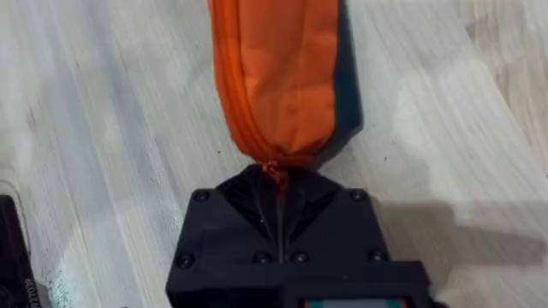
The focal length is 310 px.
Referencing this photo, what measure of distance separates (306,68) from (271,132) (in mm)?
45

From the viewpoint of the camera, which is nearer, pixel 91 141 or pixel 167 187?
pixel 167 187

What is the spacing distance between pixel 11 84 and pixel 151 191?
18.2cm

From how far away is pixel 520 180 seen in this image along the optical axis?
179 mm

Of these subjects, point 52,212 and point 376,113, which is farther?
point 52,212

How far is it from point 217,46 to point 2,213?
0.855 feet

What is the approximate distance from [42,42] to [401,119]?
313 mm

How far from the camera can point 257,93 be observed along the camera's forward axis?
0.163 meters

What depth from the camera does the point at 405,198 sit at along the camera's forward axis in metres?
0.194

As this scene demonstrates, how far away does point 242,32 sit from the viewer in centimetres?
16.1

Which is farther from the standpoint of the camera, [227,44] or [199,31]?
[199,31]

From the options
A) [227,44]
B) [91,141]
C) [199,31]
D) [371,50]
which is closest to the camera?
[227,44]

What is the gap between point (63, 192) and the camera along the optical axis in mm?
267

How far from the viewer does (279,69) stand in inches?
6.52

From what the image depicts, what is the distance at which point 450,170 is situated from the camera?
188 millimetres

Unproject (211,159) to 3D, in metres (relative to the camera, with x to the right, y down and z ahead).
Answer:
(-0.049, 0.007, 0.232)

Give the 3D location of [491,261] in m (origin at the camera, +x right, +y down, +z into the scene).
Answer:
(0.123, 0.065, 0.180)

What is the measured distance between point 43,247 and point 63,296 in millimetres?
46

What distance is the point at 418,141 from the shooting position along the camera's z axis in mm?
194

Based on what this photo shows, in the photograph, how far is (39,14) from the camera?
0.939 ft

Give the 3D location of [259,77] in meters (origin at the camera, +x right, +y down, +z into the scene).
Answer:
(-0.009, -0.035, 0.150)

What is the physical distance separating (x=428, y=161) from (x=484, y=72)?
6.2 cm

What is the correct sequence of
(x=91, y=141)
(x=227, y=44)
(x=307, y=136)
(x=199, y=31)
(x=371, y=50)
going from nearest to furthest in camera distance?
(x=227, y=44) → (x=307, y=136) → (x=371, y=50) → (x=199, y=31) → (x=91, y=141)
